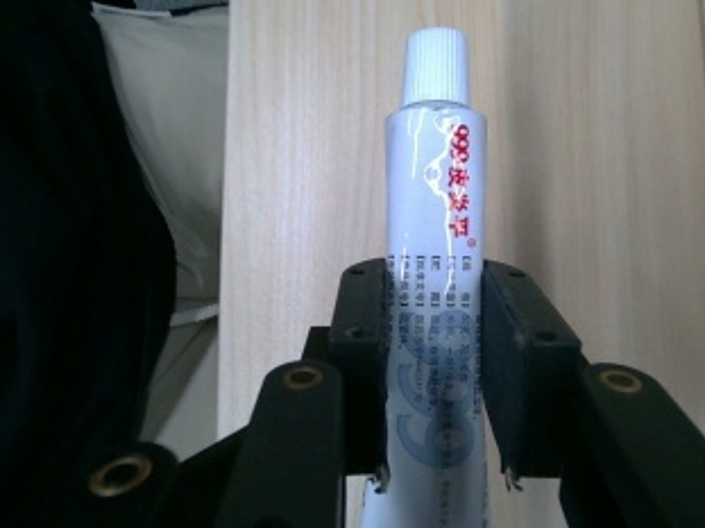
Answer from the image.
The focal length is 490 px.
How far back from the lens is the spot at pixel (200, 146) (mm)? -> 292
How far away from the viewer does the spot at pixel (665, 53) sit (mm)? -> 169
Is the spot at pixel (200, 250) further back in the scene than the spot at pixel (80, 454)? -> Yes.
in the picture how much farther away the spot at pixel (14, 368) is than the spot at pixel (515, 443)
[mm] -> 154
how far away is the spot at pixel (71, 137) from the camera in this shot
[mm] -> 251
Can you measure the spot at pixel (200, 250) to the spot at pixel (71, 137) (mm)? -> 88
